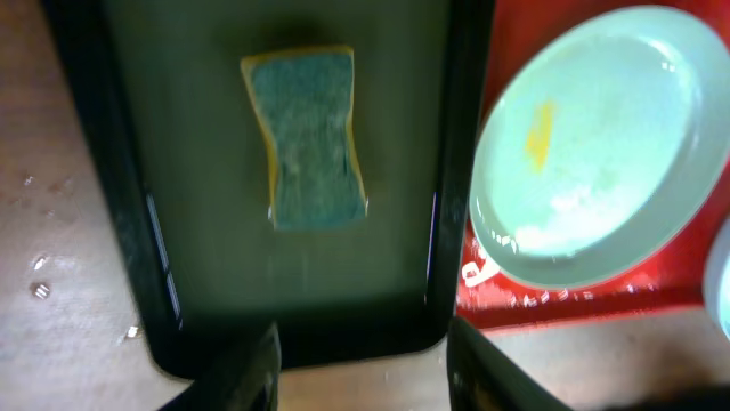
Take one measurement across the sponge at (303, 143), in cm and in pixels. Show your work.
True span ≈ 9.6 cm
Endpoints: (296, 49), (311, 228)
Span in pixels = √((311 − 296)² + (228 − 49)²) = 180 px
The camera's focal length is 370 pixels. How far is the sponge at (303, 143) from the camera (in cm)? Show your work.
Depth = focal length × true span / span in pixels = 370 × 9.6 / 180 = 19.7 cm
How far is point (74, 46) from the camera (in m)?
0.156
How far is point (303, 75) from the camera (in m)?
0.180
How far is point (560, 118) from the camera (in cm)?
24.0
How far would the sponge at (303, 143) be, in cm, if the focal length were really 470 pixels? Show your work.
Depth = focal length × true span / span in pixels = 470 × 9.6 / 180 = 25.1 cm
